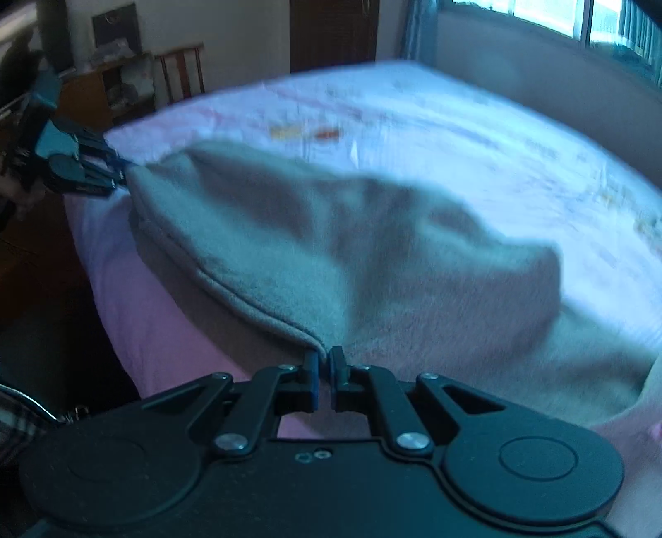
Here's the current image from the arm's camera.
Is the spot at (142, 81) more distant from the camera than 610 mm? yes
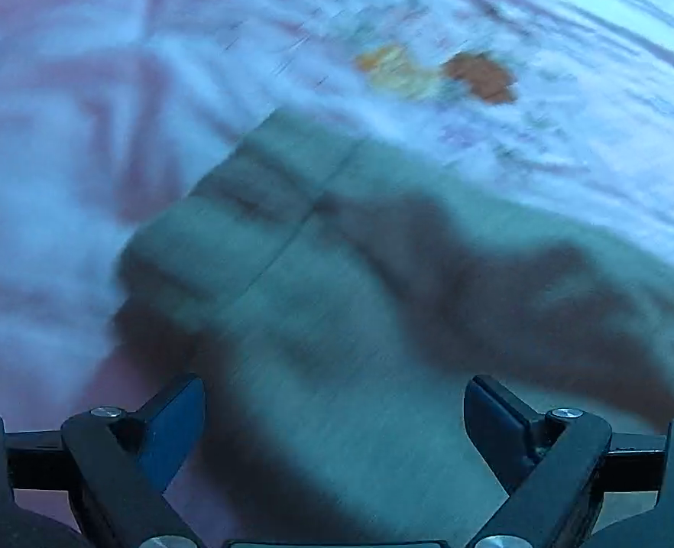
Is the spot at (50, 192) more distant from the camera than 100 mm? yes
